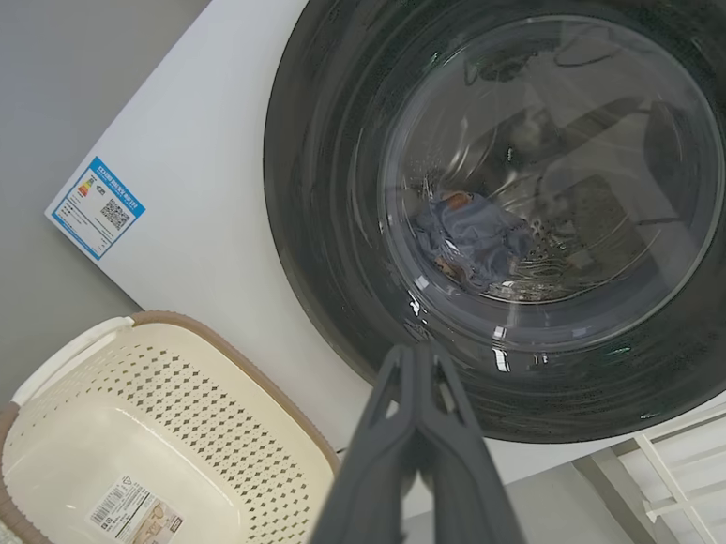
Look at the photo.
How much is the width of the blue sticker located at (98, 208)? Something like 0.066 m.
